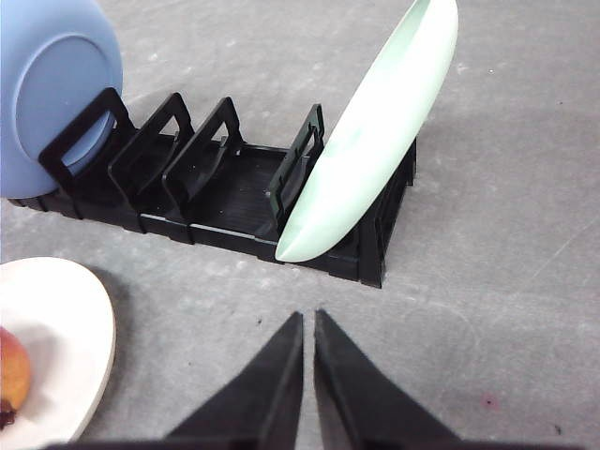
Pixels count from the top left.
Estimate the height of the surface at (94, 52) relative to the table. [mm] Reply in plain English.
It's 115 mm up.
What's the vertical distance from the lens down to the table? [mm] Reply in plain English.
The camera is at 276 mm.
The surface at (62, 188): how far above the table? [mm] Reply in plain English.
Its height is 39 mm.
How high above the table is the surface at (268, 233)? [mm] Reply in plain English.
Its height is 21 mm.
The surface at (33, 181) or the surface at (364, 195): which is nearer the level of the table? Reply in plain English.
It's the surface at (33, 181).
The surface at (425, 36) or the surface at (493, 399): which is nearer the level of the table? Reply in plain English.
The surface at (493, 399) is lower.
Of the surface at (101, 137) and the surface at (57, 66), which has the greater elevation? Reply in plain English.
The surface at (57, 66) is higher.
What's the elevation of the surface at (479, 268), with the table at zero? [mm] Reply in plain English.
Its height is 0 mm.
